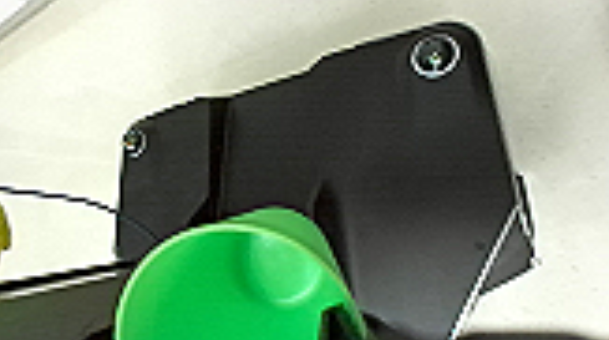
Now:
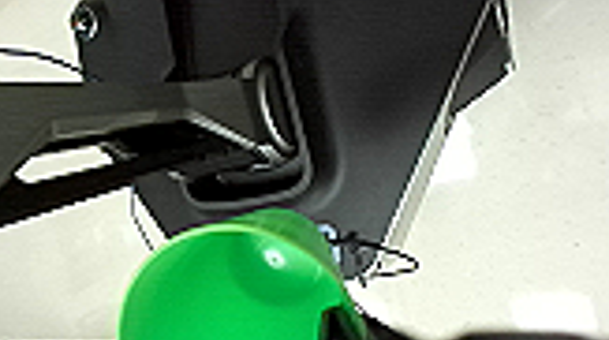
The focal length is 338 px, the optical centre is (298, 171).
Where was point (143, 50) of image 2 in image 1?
[181, 177]
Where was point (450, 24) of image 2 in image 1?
[477, 221]
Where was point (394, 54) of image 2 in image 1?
[421, 237]
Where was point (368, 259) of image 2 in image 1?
out of view
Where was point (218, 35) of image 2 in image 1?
[253, 176]
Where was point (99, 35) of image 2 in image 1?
[143, 156]
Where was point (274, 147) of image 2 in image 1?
hidden
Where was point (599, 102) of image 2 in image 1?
out of view
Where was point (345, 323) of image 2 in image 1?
on the gripper
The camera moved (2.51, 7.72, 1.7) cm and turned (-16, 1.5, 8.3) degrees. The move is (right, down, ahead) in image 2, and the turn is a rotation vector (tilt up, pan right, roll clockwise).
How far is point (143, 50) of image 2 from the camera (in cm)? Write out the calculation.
Same point in image 1: (181, 177)
Lens distortion: small
Without the rotation = (181, 177) rotated by (16, -1.5, -8.3) degrees = (163, 99)
Disparity in y = 99 - 50 = 49 px
Pixels from centre = 99 - 171 = -72 px
Depth = (focal length * move down - pixels from centre * move ahead) / disparity = (338 * 7.72 - (-72) * 1.7) / 49 = (2609.36 - (-122.4)) / 49 = 2731.76 / 49 = 55.8 cm
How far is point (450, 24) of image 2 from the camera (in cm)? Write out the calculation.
Same point in image 1: (477, 221)
Lens distortion: small
Without the rotation = (477, 221) rotated by (16, -1.5, -8.3) degrees = (466, 101)
Disparity in y = 101 - 24 = 77 px
Pixels from centre = 101 - 171 = -70 px
Depth = (focal length * move down - pixels from centre * move ahead) / disparity = (338 * 7.72 - (-70) * 1.7) / 77 = (2609.36 - (-119)) / 77 = 2728.36 / 77 = 35.4 cm
